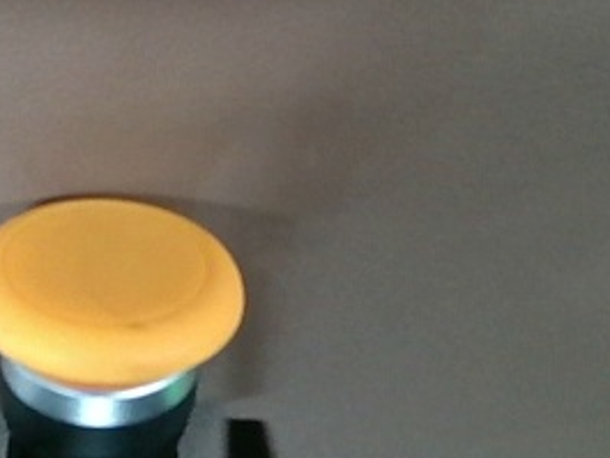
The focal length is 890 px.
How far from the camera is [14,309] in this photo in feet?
0.370

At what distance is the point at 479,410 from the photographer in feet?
0.568

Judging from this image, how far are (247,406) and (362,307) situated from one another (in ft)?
0.091

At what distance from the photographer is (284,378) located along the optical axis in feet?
0.527

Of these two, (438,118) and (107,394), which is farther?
(438,118)

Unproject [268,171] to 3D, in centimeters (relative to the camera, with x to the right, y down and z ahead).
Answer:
(-0.6, -0.9, 13.9)

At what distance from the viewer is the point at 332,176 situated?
142 millimetres

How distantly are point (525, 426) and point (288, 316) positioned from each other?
53 millimetres

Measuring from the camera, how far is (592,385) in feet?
0.574

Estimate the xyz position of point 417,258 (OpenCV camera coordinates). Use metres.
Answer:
(0.018, 0.005, 0.153)

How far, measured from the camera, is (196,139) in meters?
0.134

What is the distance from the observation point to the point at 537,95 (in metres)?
0.141

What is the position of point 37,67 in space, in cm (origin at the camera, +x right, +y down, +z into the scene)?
(-3.8, -2.3, 12.3)

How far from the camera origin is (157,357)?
0.114 meters

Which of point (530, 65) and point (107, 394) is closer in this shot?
point (107, 394)

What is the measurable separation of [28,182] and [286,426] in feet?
0.219

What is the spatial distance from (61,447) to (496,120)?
3.18 inches

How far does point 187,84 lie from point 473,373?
0.251 feet

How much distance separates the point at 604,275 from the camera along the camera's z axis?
16.2cm
